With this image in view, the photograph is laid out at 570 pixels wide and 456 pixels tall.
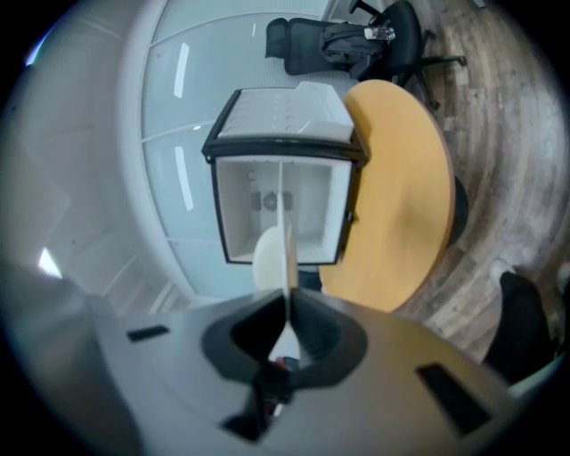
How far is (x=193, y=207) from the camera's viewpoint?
1090 mm

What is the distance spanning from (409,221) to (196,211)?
55.49 inches

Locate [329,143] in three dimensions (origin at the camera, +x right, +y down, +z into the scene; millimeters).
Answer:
(110, -213, 311)

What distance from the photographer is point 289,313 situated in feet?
0.332

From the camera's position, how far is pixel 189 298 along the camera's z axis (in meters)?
1.799

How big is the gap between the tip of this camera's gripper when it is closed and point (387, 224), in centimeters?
30.2

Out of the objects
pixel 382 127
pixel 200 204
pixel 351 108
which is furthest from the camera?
pixel 200 204

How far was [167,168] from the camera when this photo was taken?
905mm

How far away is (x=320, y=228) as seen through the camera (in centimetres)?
64.8

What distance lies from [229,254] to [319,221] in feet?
1.418

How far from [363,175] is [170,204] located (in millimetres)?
1543

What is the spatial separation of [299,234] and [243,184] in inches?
14.24

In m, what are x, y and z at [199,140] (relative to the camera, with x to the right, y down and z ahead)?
(-0.668, -0.655, 0.824)

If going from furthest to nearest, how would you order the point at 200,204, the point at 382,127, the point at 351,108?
the point at 200,204 > the point at 351,108 > the point at 382,127

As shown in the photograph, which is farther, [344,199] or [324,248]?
[324,248]

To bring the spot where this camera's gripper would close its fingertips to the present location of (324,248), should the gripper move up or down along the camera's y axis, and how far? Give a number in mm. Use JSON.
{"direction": "down", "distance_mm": 45}

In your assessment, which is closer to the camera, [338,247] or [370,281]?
[370,281]

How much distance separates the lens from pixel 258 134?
307 mm

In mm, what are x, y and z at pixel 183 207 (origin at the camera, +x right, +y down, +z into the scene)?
(-985, -174, 1083)

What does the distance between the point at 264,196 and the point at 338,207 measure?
332 mm

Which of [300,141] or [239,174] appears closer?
[300,141]

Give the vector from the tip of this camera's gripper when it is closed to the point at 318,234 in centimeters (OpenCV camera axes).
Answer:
(16.2, -0.7, 54.5)

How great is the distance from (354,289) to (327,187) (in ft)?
1.413

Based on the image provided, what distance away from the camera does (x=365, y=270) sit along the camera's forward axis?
354 millimetres

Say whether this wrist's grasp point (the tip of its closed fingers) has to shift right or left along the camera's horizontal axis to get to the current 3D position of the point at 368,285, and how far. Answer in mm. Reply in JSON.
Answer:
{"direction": "right", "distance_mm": 240}

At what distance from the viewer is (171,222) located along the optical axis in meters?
1.158

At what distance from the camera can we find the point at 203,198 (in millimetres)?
1048
